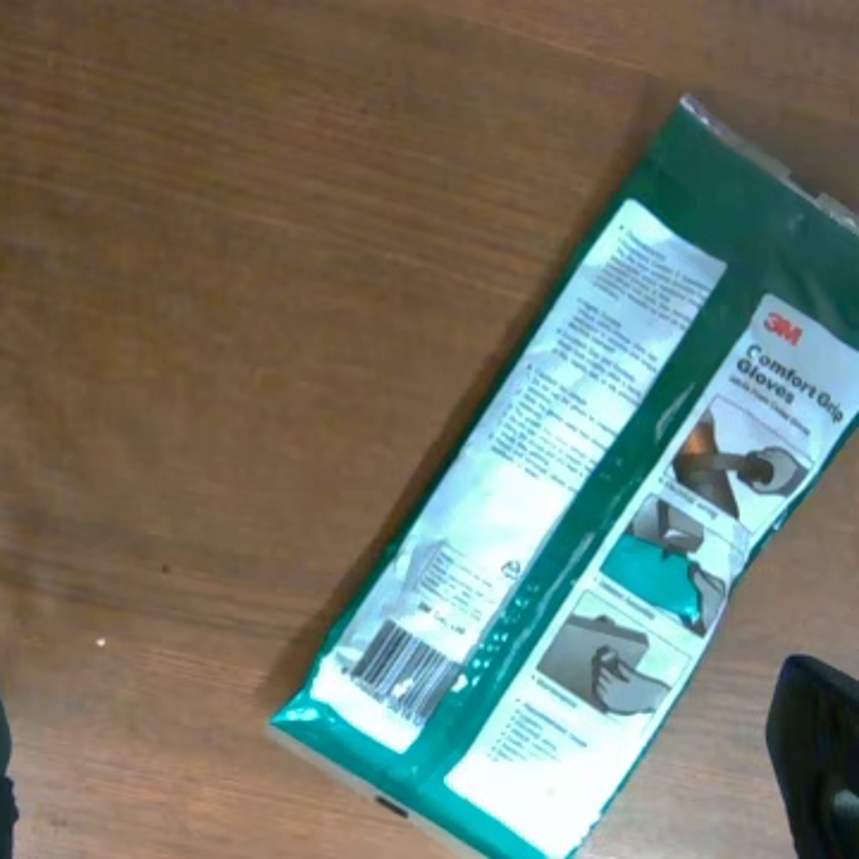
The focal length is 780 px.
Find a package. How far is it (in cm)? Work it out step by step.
Pixel: (738, 318)
Endpoints: (403, 809), (817, 199)
Apparent size = √((817 − 403)² + (809 − 199)²) = 737 px
Physical size ≈ 30.9 cm
Depth = focal length × physical size / apparent size = 780 × 30.9 / 737 = 32.7 cm
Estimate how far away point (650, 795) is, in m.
0.34
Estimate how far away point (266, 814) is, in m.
0.33
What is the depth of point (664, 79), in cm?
32.6
